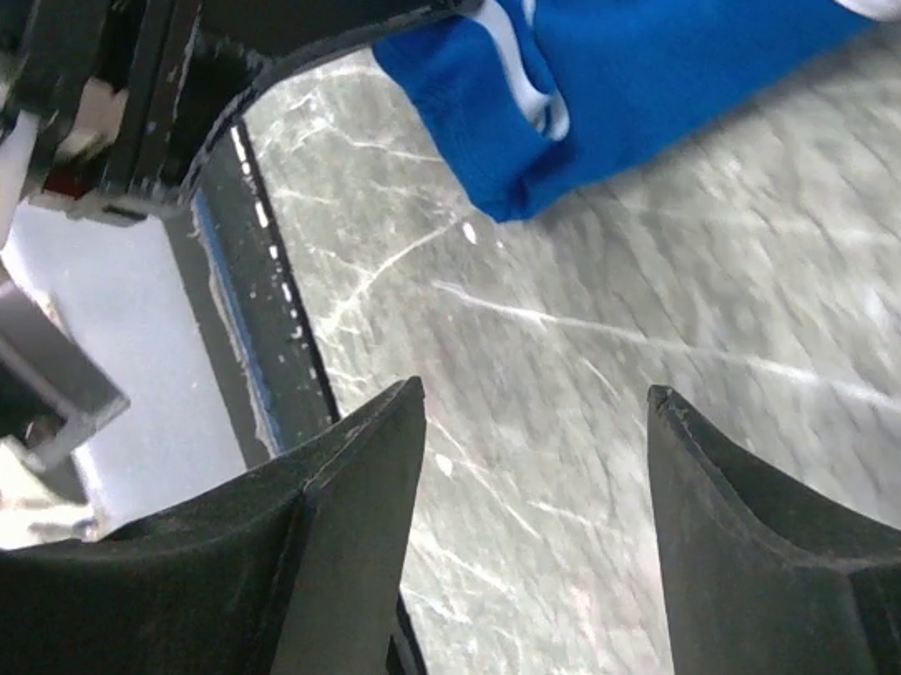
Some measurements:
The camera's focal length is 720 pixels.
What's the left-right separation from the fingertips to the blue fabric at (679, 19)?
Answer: right 3.3 cm
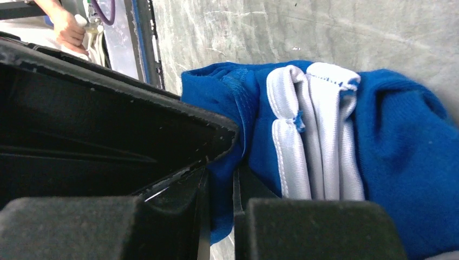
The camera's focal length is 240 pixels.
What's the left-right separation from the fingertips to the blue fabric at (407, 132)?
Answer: right 5.3 cm
